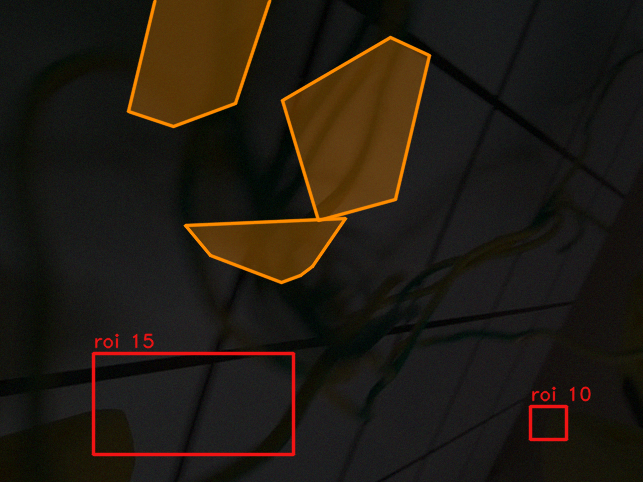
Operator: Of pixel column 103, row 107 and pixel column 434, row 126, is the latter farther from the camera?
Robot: Yes.
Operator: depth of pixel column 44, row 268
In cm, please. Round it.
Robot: 9
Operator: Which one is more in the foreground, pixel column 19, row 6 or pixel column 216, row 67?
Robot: pixel column 19, row 6
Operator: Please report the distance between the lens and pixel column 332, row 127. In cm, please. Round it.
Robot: 13
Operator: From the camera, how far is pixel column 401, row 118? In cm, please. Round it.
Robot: 15
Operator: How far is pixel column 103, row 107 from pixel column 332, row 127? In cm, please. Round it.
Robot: 6
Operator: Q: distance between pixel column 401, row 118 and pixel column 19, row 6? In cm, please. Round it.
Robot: 10
